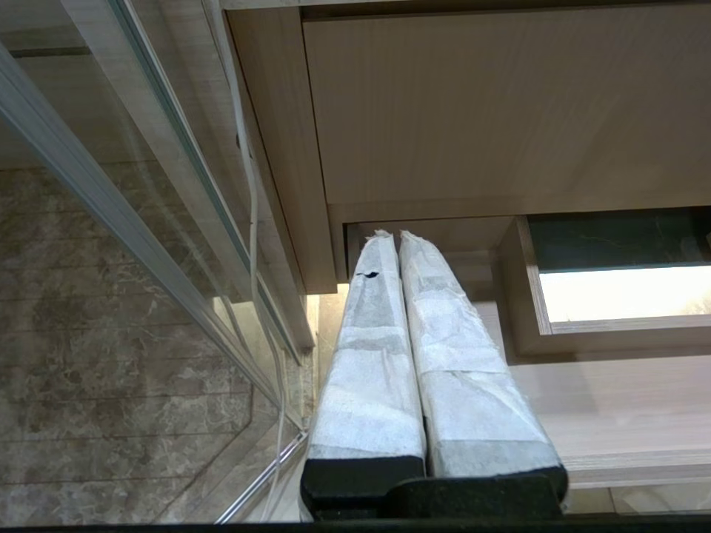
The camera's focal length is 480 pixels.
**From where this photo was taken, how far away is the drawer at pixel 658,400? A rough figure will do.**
29 in

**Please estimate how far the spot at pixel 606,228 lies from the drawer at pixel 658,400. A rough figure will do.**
12 in

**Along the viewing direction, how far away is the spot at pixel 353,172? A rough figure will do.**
22 in

